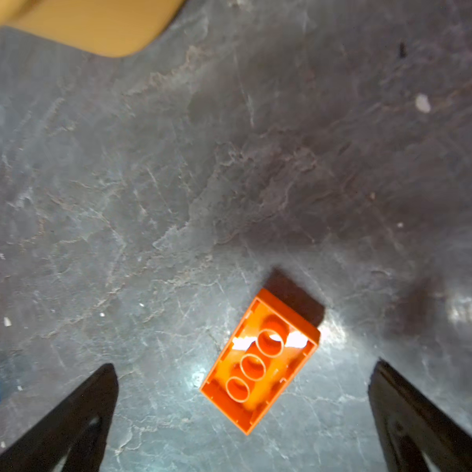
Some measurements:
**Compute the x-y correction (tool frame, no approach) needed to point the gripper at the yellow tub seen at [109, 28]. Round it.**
Adjust 2 inches left and 4 inches up.

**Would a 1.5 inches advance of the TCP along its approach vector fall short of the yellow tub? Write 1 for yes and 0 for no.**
1

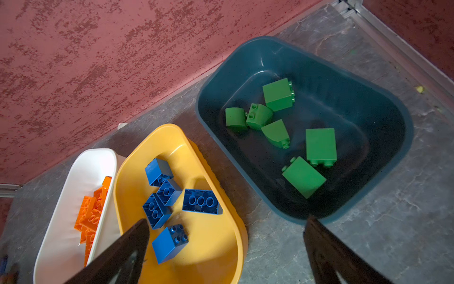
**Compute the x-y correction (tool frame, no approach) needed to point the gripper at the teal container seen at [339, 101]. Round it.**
Adjust 6 inches right and 1 inch up.

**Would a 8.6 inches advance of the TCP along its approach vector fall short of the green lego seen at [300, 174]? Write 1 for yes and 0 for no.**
0

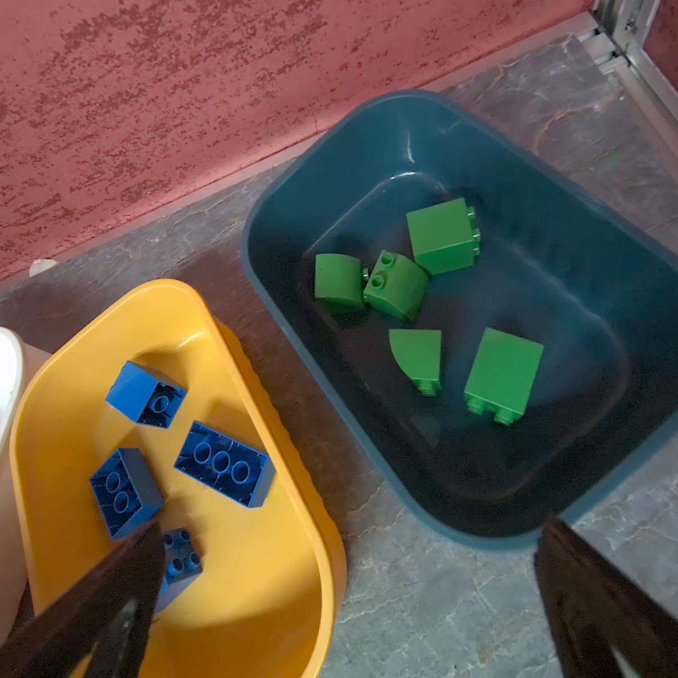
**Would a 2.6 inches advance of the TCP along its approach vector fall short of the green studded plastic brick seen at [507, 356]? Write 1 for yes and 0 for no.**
1

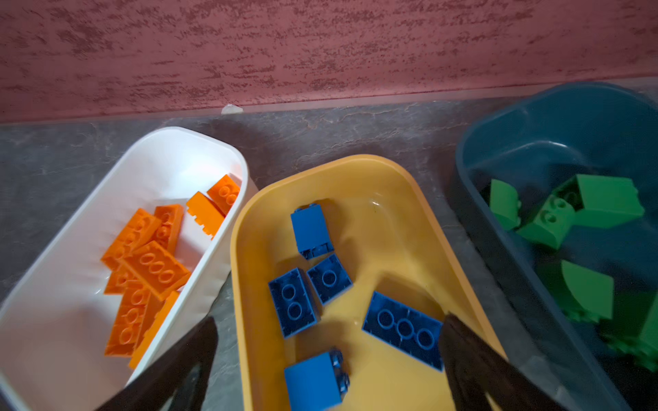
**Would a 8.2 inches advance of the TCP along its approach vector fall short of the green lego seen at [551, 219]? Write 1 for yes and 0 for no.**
0

